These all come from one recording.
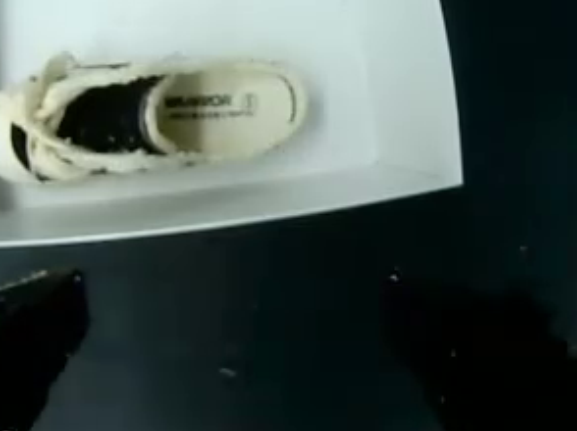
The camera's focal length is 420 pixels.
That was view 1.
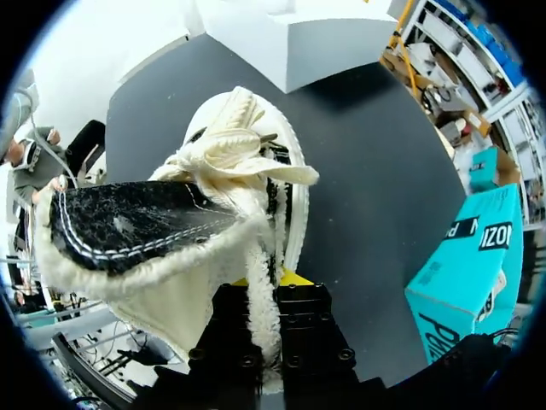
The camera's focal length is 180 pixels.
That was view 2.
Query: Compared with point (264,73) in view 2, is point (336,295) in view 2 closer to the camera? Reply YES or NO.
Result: YES
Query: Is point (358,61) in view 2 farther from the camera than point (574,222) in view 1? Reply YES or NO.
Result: NO
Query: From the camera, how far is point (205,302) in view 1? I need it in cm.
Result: 36.1
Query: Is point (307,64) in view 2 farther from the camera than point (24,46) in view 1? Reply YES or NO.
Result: NO
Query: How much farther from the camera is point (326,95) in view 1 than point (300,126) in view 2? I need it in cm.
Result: 7.6
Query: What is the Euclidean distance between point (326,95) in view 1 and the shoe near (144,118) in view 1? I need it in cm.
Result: 15.8
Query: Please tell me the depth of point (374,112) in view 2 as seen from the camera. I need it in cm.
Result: 26.1
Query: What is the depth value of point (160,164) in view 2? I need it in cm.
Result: 25.8
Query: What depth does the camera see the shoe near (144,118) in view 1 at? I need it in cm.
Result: 24.6
